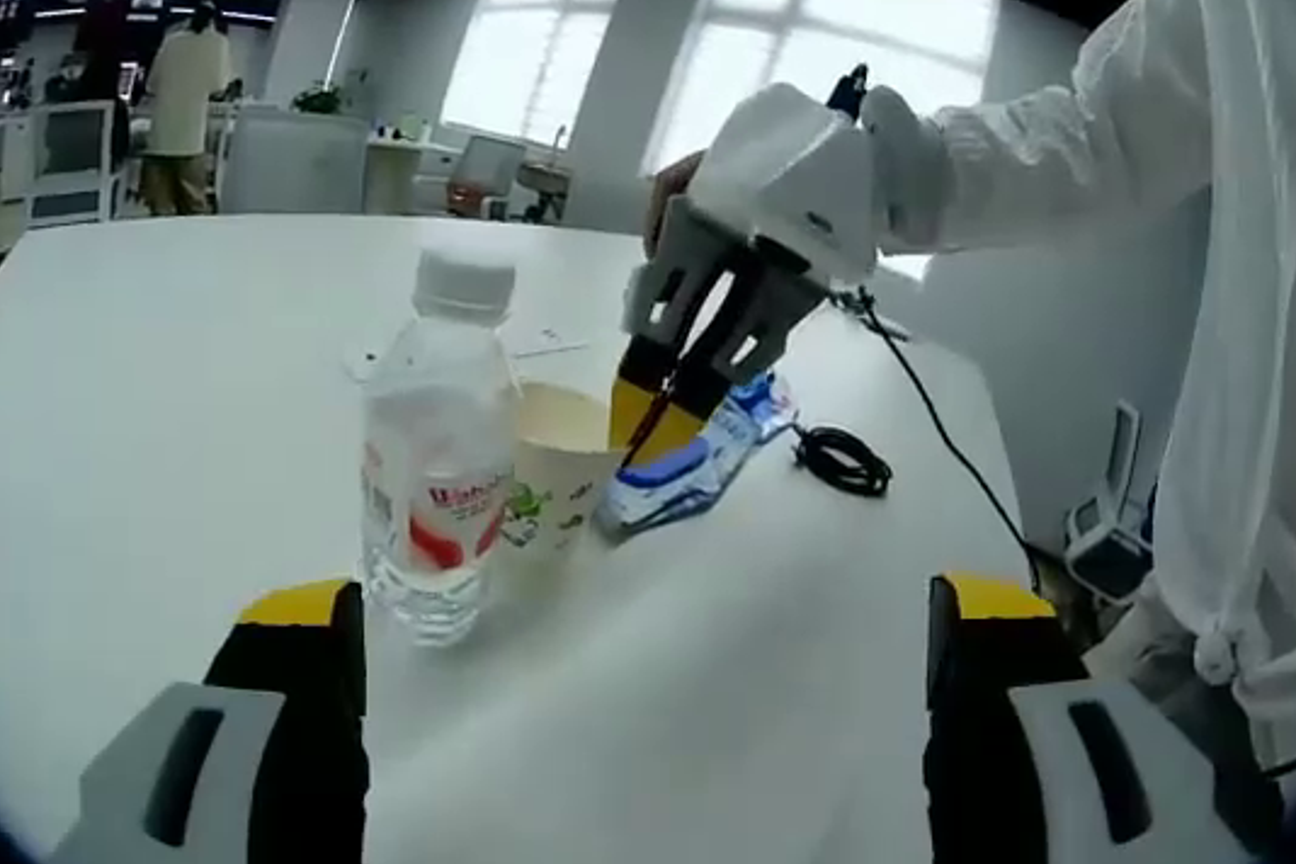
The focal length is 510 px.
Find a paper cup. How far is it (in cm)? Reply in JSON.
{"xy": [569, 462], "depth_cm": 23.0}
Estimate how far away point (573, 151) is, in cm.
322.2
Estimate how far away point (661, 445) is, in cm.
24.8
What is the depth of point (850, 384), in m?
0.809
